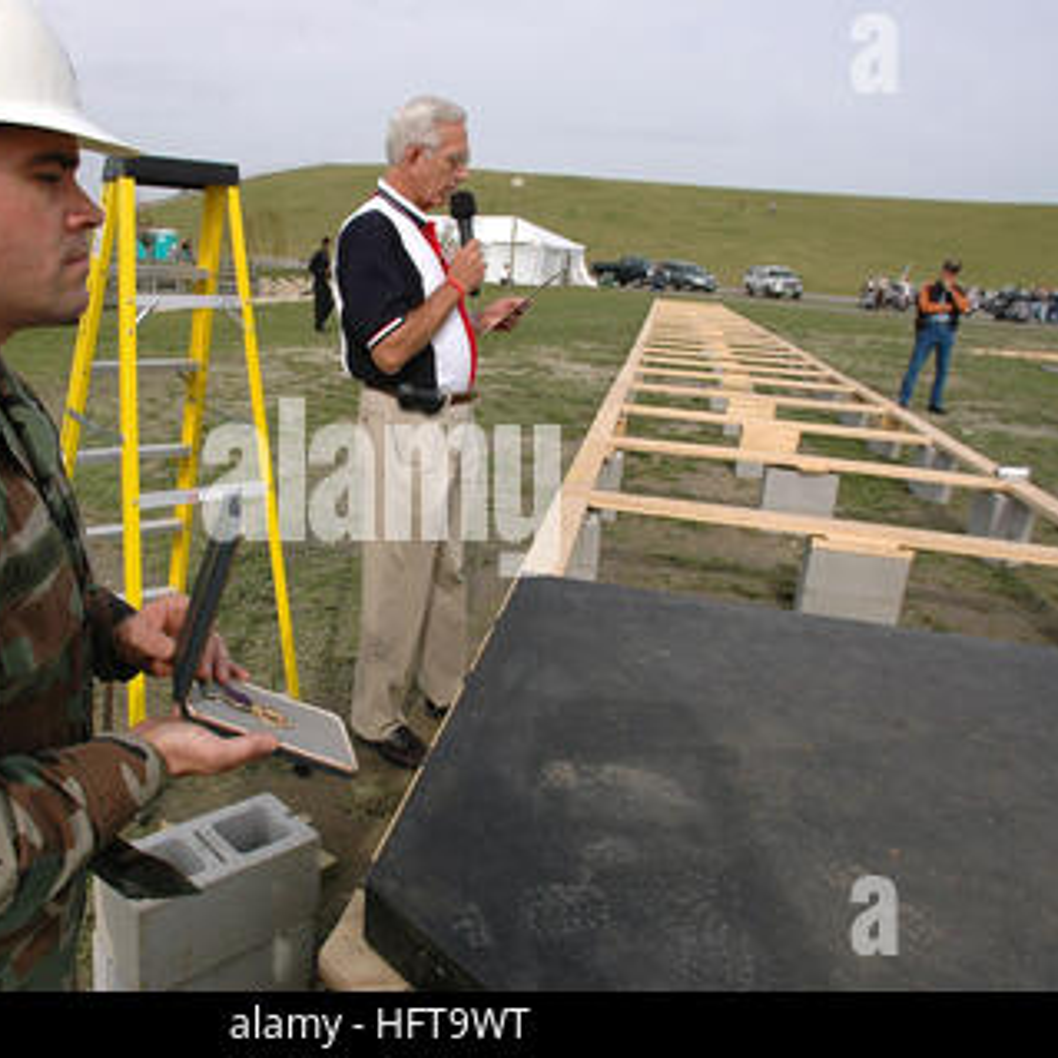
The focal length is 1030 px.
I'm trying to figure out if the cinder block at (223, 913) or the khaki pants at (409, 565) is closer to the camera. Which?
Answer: The cinder block.
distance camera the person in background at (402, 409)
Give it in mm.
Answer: 2622 mm.
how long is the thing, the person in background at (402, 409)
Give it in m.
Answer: 1.659 m.
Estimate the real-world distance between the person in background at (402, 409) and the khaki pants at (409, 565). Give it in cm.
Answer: 40.3 cm.
